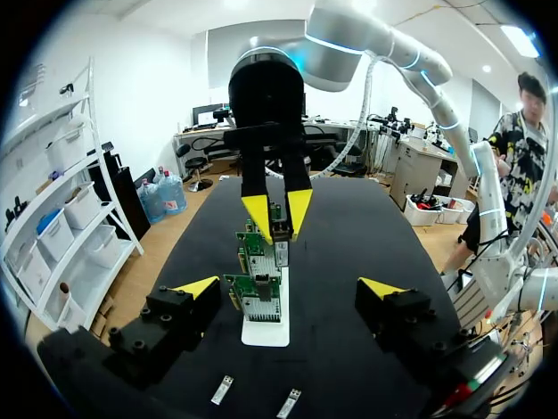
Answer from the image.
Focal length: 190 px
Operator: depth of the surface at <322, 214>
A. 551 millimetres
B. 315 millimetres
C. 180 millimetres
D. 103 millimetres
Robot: A.
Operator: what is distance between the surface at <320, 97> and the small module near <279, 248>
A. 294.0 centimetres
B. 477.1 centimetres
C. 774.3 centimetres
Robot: A.
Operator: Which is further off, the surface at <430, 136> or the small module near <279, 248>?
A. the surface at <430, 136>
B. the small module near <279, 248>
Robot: A.
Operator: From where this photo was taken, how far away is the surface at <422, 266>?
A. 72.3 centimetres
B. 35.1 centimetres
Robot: B.
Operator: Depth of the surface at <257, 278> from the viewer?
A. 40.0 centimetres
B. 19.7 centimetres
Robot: B.
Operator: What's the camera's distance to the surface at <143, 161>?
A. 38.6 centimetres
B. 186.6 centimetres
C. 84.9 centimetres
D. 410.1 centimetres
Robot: B.
